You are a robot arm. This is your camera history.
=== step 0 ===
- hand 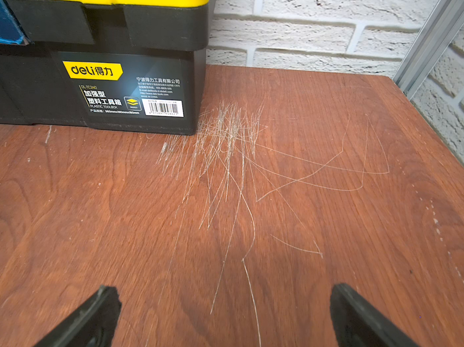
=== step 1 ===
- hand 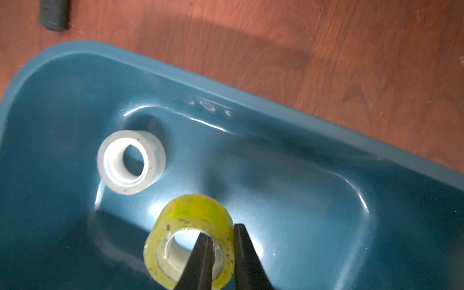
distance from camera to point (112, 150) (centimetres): 13
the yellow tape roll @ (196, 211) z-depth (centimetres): 8
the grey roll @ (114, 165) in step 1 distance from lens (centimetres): 13
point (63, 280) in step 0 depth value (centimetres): 16
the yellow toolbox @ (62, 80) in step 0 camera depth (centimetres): 22
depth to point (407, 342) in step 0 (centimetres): 6
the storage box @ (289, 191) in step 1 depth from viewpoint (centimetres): 13
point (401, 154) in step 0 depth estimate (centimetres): 28
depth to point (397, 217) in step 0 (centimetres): 22
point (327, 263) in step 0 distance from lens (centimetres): 19
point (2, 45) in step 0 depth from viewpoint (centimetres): 19
